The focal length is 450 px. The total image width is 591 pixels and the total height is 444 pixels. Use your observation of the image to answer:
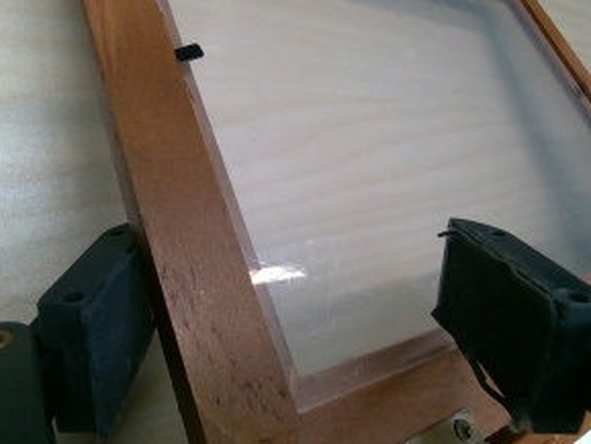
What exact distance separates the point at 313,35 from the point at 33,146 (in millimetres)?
120

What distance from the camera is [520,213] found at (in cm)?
22.3

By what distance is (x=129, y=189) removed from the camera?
0.08m

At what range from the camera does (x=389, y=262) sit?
163 mm

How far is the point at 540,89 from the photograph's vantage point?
287 millimetres

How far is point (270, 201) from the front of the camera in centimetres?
14.2

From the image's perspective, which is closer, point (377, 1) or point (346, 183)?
point (346, 183)

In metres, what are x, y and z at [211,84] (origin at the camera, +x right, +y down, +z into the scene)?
(-0.028, -0.045, 0.144)

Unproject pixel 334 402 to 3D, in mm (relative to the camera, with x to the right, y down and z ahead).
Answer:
(6, 30, 75)

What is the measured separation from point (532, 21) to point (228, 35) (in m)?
0.26

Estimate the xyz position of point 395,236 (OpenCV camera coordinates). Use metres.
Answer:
(0.037, 0.005, 0.169)

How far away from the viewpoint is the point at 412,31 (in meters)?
0.23

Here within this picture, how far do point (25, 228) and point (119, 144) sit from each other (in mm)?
41

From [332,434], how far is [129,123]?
64 millimetres

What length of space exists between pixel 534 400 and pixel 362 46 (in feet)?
0.54

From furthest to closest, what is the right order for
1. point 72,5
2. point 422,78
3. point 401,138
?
point 422,78 → point 401,138 → point 72,5

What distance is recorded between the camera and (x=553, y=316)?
0.07 m

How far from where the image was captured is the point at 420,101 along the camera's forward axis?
0.686ft

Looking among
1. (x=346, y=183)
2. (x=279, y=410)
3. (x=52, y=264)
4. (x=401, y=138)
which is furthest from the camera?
(x=401, y=138)

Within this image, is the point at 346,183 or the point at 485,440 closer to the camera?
the point at 485,440

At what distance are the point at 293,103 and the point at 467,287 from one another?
9.8 cm

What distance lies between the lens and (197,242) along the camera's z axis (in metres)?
0.07

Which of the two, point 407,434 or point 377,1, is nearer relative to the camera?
point 407,434
